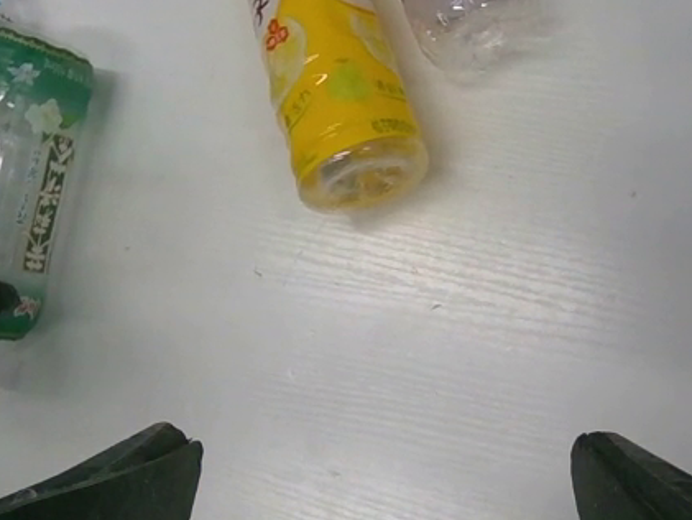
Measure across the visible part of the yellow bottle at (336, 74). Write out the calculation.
Physical span ~ 6.3 cm
Edges: (272, 93), (395, 58)
Span in the image = sqrt((395 - 272)**2 + (93 - 58)**2) = 128 px
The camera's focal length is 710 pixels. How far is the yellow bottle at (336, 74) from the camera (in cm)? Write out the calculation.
Distance from the camera = focal length * physical span / span in the image = 710 * 6.3 / 128 = 34.9 cm
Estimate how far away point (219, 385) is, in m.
0.420
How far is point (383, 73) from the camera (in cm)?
34.3
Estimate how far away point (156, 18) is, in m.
0.437
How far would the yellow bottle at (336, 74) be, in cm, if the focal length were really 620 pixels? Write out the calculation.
Distance from the camera = focal length * physical span / span in the image = 620 * 6.3 / 128 = 30.5 cm
